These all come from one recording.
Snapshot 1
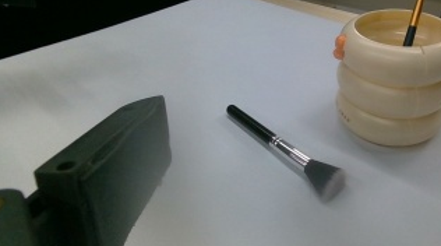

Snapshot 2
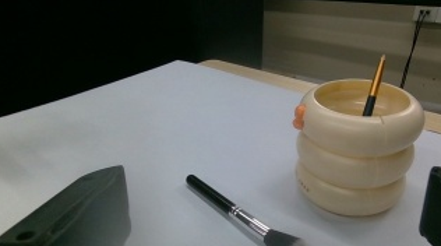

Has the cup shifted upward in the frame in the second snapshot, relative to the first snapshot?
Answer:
no
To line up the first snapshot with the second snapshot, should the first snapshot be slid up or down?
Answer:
down
